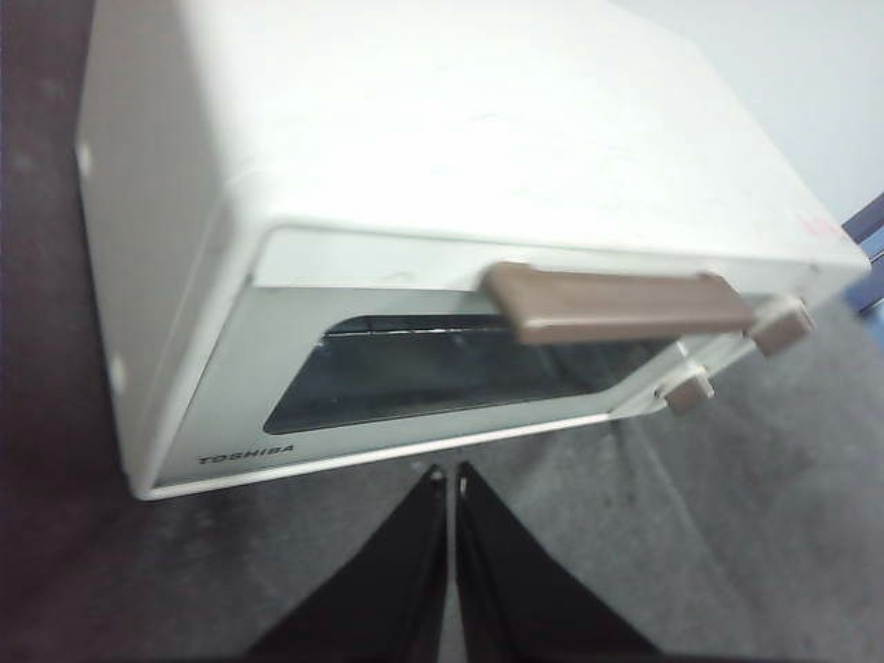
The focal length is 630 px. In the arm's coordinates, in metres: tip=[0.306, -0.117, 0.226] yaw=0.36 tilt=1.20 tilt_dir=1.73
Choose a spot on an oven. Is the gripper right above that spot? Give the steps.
Oven: pixel (416, 207)
Going straight down, the gripper lands: below the picture
Gap right in the picture ~ -0.016 m
Gap up in the picture ~ 0.071 m
Picture right, in the arm's axes = (cos(yaw), sin(yaw)) = (cos(0.36), sin(0.36)) = (0.936, 0.352)
Picture up, in the arm's axes = (-sin(yaw), cos(yaw)) = (-0.352, 0.936)
Move = gap right * picture right + gap up * picture up = -0.016 * (0.936, 0.352) + 0.071 * (-0.352, 0.936) = (-0.040, 0.061) m
Goal = tip + move = (0.306, -0.117) + (-0.040, 0.061) = (0.266, -0.056) m
Distance to move = sqrt((-0.040)**2 + 0.061**2) = 0.073 m
Lined up (within 0.02 m)? 0.073 >= 0.02, so no
